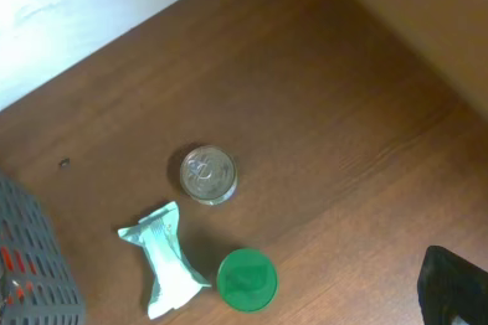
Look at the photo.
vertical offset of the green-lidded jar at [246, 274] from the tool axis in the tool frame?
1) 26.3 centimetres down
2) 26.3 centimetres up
1) 26.3 centimetres down
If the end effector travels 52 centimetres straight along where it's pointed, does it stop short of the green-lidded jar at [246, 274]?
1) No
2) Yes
1) No
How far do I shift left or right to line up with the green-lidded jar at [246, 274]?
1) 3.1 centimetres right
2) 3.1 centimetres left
1) 3.1 centimetres right
